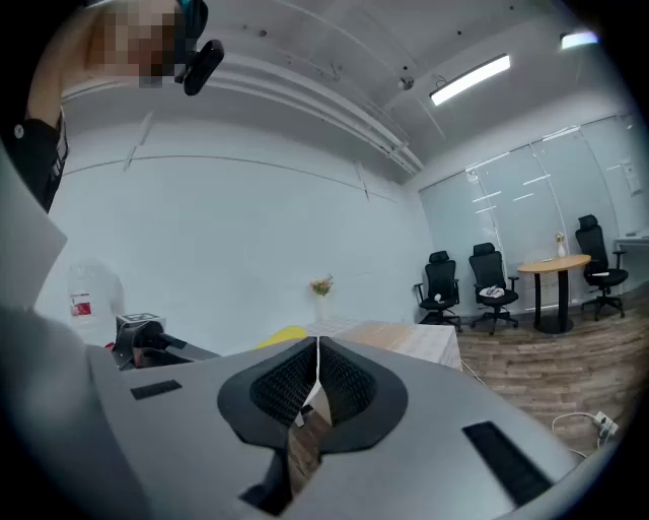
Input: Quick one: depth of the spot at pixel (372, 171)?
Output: Around 2.26 m.
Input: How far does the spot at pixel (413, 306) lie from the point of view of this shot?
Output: Around 2.11 m.
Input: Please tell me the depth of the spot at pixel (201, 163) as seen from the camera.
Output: Around 0.91 m.
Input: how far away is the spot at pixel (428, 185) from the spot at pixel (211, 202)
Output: Around 3.23 m.
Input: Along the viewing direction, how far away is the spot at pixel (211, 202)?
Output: Around 0.93 m.
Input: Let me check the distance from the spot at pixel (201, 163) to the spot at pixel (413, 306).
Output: Around 3.03 m.
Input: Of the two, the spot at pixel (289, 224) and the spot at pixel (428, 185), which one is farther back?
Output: The spot at pixel (428, 185).
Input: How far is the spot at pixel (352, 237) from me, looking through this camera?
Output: Around 1.62 m.
